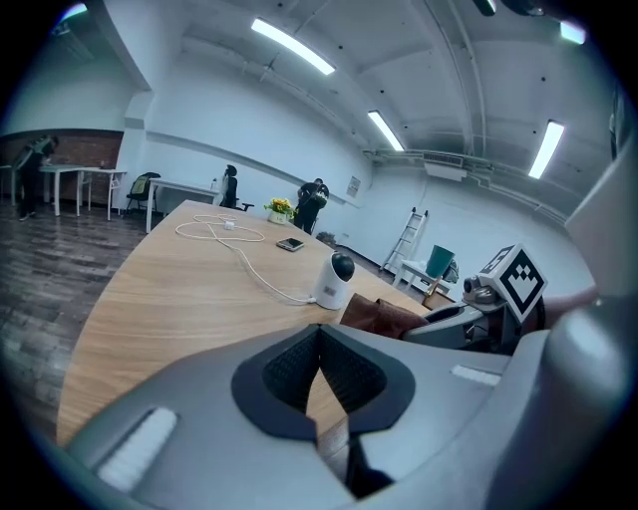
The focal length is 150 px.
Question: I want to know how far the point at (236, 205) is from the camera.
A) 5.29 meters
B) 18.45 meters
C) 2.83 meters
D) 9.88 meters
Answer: C

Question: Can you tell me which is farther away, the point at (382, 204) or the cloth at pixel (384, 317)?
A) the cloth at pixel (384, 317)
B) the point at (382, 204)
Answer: B

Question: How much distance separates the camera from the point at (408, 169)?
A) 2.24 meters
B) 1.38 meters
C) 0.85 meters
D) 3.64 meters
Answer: D

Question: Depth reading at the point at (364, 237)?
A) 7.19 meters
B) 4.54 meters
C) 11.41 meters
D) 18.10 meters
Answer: B

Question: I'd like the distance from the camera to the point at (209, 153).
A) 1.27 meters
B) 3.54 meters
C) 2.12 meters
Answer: C

